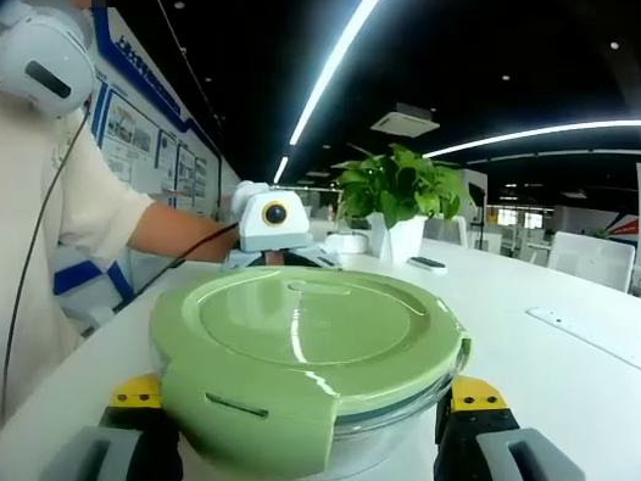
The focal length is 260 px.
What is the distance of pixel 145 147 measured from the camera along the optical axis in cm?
221.6

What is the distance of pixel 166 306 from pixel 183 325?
0.02m

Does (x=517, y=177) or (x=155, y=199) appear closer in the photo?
(x=155, y=199)

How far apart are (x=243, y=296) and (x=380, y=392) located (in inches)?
3.89

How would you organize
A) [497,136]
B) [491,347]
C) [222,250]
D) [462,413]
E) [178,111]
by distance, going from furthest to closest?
[497,136]
[178,111]
[222,250]
[491,347]
[462,413]

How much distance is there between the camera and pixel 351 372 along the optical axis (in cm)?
7.2

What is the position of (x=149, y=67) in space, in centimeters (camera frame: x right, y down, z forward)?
(-179.5, -189.9, 183.4)

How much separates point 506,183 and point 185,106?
6753 millimetres

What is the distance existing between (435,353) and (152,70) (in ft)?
10.76

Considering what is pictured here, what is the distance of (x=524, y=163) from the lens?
4.16 meters

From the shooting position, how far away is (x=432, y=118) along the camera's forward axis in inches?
143.31

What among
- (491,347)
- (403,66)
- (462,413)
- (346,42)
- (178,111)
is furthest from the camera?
(178,111)

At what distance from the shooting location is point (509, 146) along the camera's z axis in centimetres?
379.6

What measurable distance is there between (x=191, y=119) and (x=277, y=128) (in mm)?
1917

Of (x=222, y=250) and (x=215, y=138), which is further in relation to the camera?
(x=215, y=138)

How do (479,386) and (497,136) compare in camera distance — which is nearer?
(479,386)

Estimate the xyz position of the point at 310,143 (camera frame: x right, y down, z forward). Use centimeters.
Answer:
(-23.0, -226.4, 570.1)

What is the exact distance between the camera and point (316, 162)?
20.204ft

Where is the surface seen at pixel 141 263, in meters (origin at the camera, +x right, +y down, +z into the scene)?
(-1.806, 0.206, 2.162)

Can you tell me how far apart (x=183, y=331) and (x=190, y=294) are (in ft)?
0.12

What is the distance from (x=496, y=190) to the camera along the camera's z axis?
17.007 ft

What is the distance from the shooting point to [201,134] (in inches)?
172.53

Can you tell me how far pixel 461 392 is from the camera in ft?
0.25
